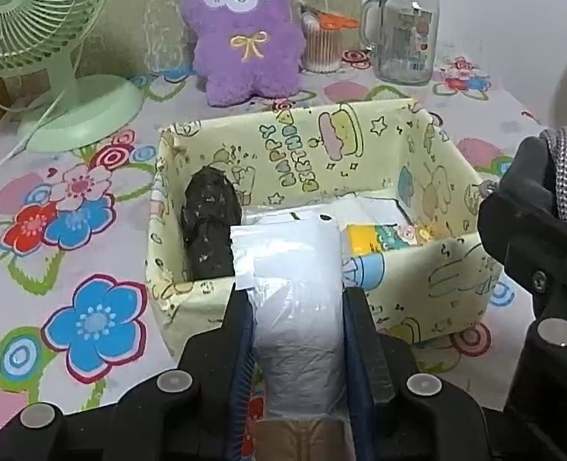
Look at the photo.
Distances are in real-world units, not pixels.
**Question:** How far is pixel (135,158) away from pixel (15,163)?
**Answer:** 162 mm

**Question:** How far is pixel (470,90) away from pixel (10,375)?
**Answer:** 598 mm

**Question:** How far is pixel (180,195) away from pixel (65,136)?
**Answer:** 265 mm

**Question:** What's the camera's distance to pixel (180,195)?
**Answer:** 304 mm

